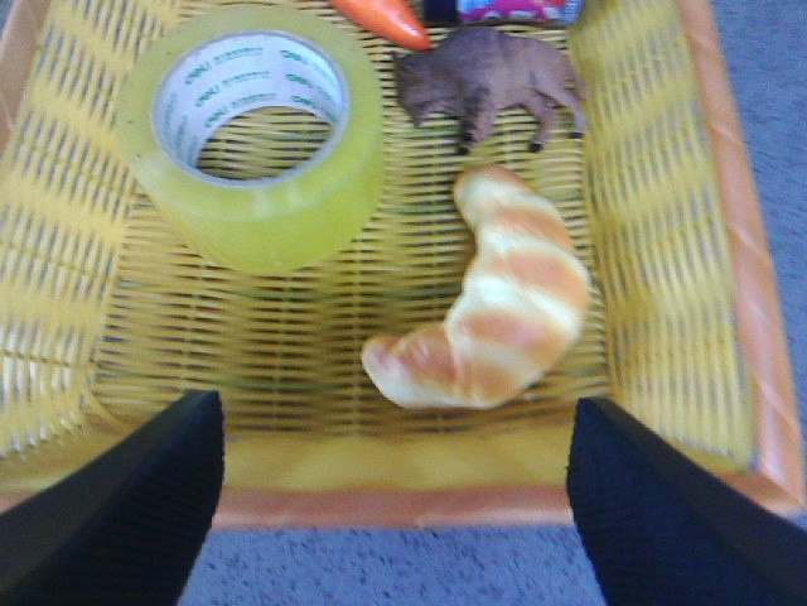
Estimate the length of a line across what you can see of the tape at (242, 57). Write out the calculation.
Actual size ≈ 10.5 cm
Edges: (119, 139), (381, 139)
Size in the image = 381 − 119 = 262 px
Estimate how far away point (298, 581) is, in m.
0.24
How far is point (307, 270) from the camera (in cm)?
28.3
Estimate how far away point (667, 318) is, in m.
0.24
